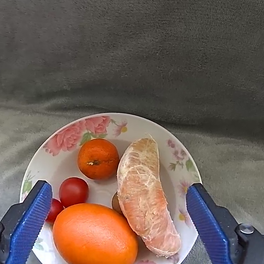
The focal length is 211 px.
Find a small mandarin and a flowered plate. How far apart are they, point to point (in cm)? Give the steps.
Small mandarin: pixel (98, 158), depth ~ 19.5 cm
Flowered plate: pixel (140, 120), depth ~ 21.2 cm
Offset across the image ~ 5.4 cm
Depth offset = 21.2 - 19.5 = 1.7 cm
Distance = sqrt(offset across the image**2 + depth offset**2) = sqrt(5.4**2 + 1.7**2) = 5.7 cm
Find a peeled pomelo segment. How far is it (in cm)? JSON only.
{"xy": [143, 197], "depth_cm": 15.7}
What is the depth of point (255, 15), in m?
0.10
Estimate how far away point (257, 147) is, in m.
0.21
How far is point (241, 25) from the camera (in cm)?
11.7
